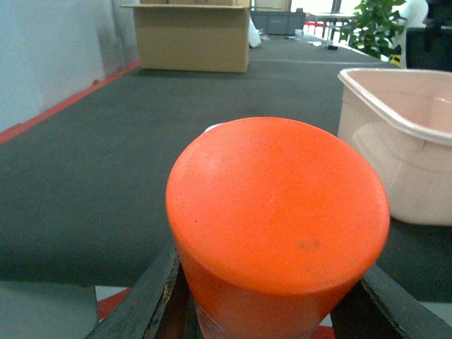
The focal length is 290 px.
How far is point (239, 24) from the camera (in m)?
1.101
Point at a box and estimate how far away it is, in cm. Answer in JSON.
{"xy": [402, 141], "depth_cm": 33.4}
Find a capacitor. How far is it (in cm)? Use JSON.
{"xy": [277, 211], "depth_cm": 5.9}
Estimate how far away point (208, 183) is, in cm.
6.2
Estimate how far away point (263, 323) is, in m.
0.064
